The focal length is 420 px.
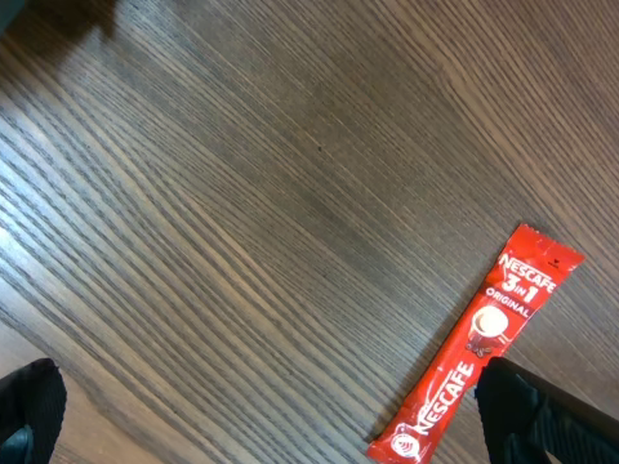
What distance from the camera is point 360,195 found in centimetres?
21.3

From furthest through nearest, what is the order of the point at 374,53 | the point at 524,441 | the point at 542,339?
1. the point at 542,339
2. the point at 374,53
3. the point at 524,441

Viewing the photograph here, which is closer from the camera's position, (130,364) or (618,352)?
(130,364)

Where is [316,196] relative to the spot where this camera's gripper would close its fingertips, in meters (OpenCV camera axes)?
(0.012, -0.052, 0.116)

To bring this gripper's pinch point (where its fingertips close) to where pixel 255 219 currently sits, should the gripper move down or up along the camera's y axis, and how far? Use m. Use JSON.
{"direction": "up", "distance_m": 0.040}

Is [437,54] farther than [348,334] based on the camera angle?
No

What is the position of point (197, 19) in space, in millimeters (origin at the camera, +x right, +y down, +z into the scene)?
(-50, -95, 183)

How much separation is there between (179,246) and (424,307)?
0.135 meters

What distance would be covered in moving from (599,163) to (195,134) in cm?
20.7

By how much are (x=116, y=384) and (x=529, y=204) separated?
24.1 centimetres

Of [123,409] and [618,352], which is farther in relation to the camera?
[618,352]

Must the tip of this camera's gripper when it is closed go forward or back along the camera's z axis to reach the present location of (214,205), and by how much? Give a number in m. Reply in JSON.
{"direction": "forward", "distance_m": 0.109}

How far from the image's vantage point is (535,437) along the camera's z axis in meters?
0.080

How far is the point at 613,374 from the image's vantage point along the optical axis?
264 millimetres

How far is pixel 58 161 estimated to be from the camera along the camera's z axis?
0.188 meters

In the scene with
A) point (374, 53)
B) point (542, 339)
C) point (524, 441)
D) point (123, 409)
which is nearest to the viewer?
point (524, 441)

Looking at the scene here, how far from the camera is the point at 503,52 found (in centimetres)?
20.7

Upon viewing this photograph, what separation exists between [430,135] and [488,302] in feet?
0.307

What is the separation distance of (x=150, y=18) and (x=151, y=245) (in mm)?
105

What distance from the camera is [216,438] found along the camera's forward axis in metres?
0.236

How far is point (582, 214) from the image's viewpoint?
23.5cm

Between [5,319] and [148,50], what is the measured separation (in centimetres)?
15.3

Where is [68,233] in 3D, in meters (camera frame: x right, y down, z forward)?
(-0.119, 0.001, 0.196)

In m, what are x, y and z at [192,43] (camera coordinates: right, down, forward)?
(-0.053, -0.085, 0.185)

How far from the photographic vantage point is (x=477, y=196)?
22.3 cm

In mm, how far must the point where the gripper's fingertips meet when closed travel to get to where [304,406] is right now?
158

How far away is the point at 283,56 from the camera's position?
192mm
